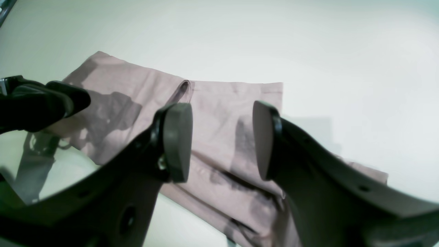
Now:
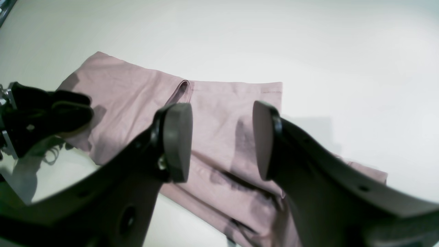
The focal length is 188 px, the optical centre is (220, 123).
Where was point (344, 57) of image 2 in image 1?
[344, 57]
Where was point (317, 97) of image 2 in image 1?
[317, 98]
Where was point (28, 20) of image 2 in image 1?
[28, 19]
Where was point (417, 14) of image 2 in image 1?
[416, 16]
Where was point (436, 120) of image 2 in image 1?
[435, 121]
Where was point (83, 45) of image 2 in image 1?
[83, 44]
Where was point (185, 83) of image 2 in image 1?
[186, 83]
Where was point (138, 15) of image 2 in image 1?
[138, 15]
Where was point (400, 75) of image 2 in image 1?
[400, 76]
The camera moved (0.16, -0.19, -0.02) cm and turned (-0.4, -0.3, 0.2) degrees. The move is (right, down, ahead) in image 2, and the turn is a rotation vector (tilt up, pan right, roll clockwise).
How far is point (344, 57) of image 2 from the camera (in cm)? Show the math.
Match in image 1: (344, 57)
Lens distortion: small
Without the rotation = (344, 57) rotated by (0.4, 0.3, -0.2) degrees = (345, 55)
Disparity in y = 55 − 57 = -2 px, too small to triangulate
Depth ≈ 25.6 cm
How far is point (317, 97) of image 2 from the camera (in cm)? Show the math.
Match in image 1: (317, 98)
Lens distortion: small
Without the rotation = (317, 98) rotated by (0.4, 0.3, -0.2) degrees = (318, 96)
Disparity in x = 318 − 317 = 1 px, too small to triangulate
Depth ≈ 24.8 cm
